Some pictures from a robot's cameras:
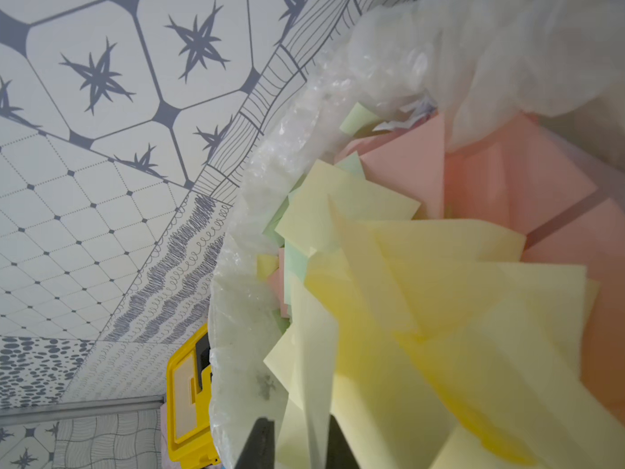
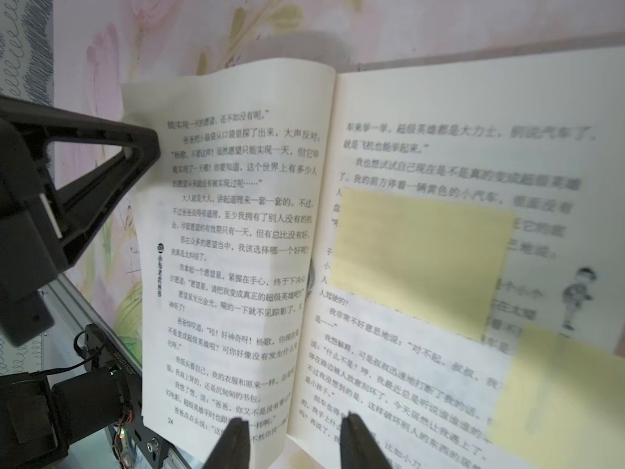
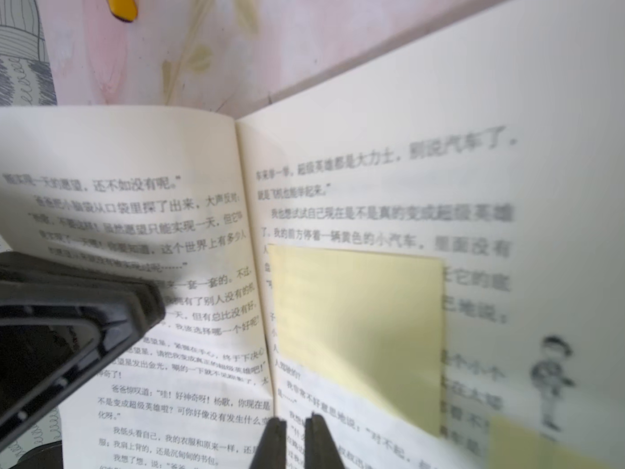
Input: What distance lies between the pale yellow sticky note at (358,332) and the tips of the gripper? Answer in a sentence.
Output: That's about 38 mm.
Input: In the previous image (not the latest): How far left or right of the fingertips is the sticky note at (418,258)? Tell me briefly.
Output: Around 57 mm to the right.
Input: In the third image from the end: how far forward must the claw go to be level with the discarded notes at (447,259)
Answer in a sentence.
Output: It's 34 mm.
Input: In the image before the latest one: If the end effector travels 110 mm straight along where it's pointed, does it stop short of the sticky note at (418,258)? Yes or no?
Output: No.
